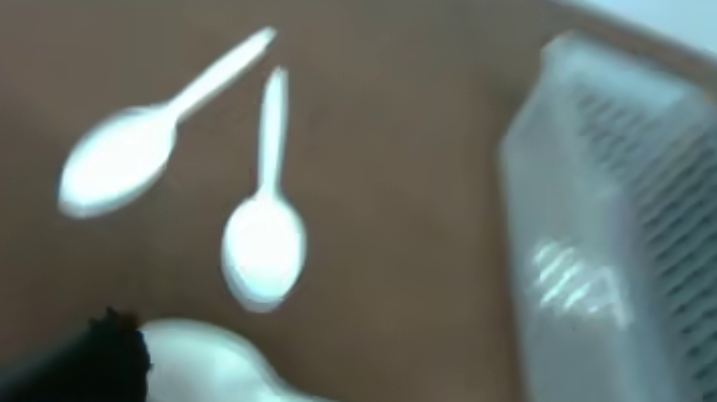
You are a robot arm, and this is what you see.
<question>I want to touch the white plastic spoon at (220,394). How should I move, in my own frame? Reply in plain English.</question>
<answer>Should be 90 mm to the left, 144 mm down and 115 mm forward.</answer>
